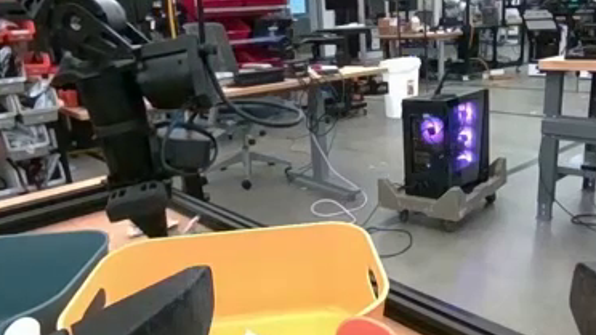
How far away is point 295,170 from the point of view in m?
3.586

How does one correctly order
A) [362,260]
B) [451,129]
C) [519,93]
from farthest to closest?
[519,93] > [451,129] > [362,260]

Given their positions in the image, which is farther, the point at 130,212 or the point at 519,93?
the point at 519,93

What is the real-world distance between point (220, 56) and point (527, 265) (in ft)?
6.604

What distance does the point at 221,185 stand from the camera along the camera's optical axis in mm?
3690

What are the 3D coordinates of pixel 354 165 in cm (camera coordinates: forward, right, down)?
(373.7, 41.6, -1.0)

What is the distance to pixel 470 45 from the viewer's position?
4.835 m

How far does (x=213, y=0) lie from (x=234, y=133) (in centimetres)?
101.3

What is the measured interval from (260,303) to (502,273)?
76.57 inches

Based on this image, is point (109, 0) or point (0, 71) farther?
point (0, 71)

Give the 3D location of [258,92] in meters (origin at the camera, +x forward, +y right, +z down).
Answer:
(2.826, -0.204, -0.400)

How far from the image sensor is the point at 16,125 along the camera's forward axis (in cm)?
243.7

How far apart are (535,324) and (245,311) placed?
5.403 feet

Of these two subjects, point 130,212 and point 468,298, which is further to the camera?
point 468,298

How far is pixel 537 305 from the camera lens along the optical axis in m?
1.866

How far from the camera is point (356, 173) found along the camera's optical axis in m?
3.580

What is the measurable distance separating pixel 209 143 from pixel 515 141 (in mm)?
3554

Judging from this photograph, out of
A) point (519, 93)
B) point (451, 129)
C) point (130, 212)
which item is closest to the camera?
point (130, 212)

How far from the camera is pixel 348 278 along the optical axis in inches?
16.93

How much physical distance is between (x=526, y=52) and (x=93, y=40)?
4982mm

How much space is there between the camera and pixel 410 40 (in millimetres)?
4984

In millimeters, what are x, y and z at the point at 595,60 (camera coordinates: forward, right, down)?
(1953, 1164, -422)

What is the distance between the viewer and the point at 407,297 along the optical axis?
1.489ft
